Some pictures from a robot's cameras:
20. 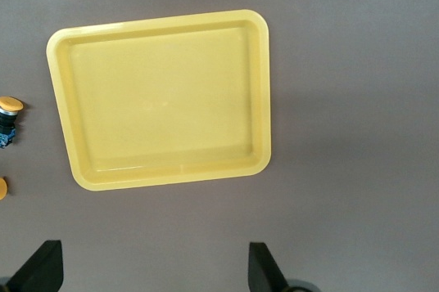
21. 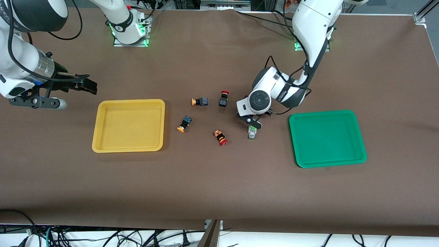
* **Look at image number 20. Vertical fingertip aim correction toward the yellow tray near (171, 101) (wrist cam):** up
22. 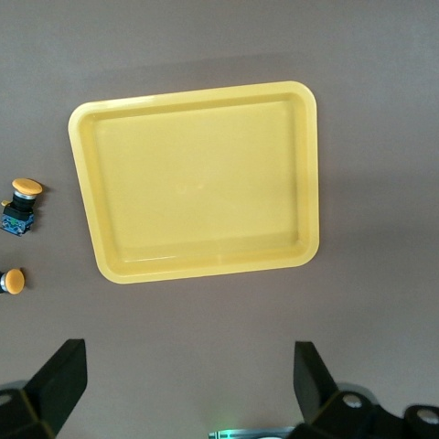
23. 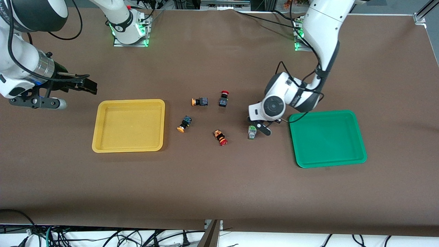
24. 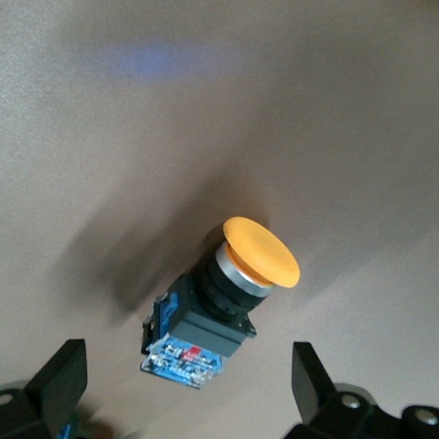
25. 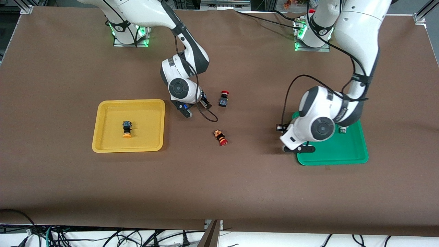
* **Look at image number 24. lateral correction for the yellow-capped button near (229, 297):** right
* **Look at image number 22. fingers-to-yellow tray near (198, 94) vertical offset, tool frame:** up by 7.5 inches
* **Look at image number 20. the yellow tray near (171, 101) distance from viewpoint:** 20.6 inches
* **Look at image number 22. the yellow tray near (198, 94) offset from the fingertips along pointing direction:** 12.9 inches
